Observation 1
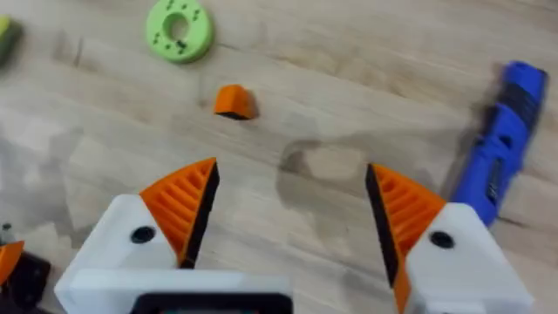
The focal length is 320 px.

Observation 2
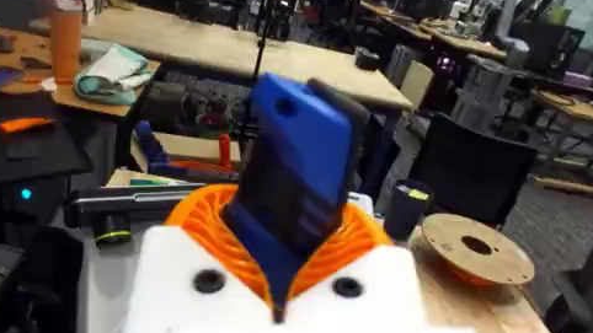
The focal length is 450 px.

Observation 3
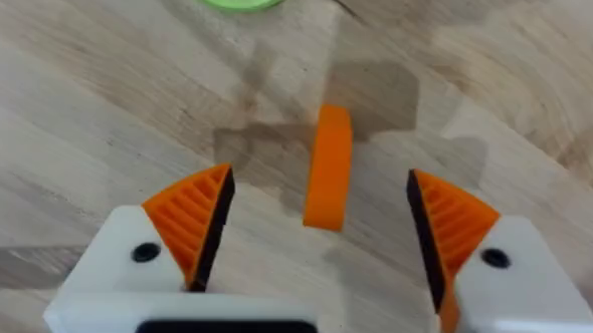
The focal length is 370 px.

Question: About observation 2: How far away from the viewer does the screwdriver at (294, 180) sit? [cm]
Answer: 16.9 cm

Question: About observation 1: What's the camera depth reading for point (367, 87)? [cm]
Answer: 40.5 cm

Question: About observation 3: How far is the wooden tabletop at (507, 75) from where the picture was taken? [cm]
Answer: 22.8 cm

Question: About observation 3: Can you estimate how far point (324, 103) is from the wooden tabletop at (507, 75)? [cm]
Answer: 11.7 cm

